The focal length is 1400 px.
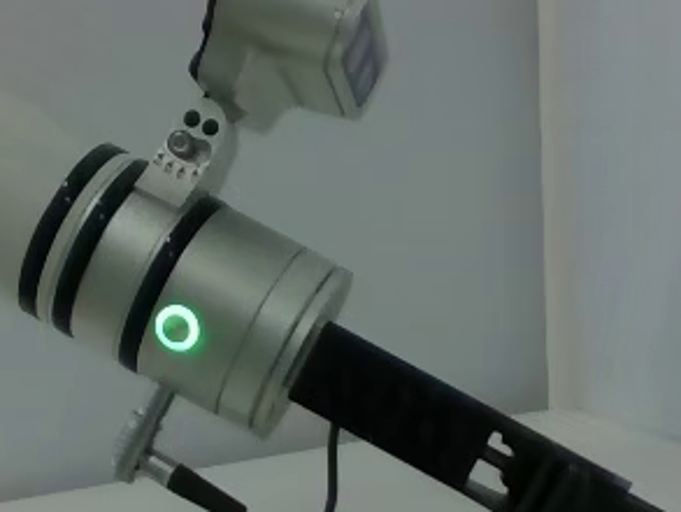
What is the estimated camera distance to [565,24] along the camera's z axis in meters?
0.87

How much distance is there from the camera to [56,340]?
0.79m

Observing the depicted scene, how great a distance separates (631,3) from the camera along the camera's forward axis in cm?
81.3

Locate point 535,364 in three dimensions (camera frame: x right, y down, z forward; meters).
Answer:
(0.130, 0.072, 0.942)

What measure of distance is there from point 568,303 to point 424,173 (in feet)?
0.42

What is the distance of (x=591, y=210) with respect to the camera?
871 millimetres

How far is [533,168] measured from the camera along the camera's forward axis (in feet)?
3.00

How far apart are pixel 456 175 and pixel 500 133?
0.04 m

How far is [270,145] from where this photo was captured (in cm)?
82.9

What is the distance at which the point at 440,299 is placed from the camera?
901 mm

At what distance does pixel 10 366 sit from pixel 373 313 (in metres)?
0.23

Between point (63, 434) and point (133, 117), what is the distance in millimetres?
184

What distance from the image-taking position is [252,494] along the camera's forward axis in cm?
78.9

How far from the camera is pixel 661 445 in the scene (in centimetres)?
82.4

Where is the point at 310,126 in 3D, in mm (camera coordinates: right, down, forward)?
(-18, -76, 838)

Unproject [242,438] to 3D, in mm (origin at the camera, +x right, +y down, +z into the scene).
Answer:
(-60, 112, 856)

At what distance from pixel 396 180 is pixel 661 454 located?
22.7cm

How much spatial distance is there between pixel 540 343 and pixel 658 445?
0.453ft
